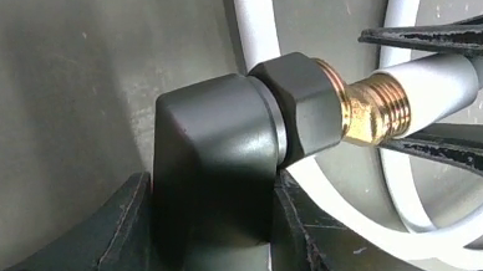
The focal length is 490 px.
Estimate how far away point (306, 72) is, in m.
0.125
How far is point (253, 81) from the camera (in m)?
0.125
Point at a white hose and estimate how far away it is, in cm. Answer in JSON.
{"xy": [407, 245], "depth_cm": 26.2}
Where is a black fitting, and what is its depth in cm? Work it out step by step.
Pixel: (310, 106)
Endpoints: (283, 56), (318, 152)
Span in the image = √((318 − 283)² + (152 − 56)²) = 102 px
Actual span ≈ 2.7 cm
Depth = focal length × actual span / span in the image = 490 × 2.7 / 102 = 13.0 cm
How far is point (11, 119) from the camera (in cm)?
15.4
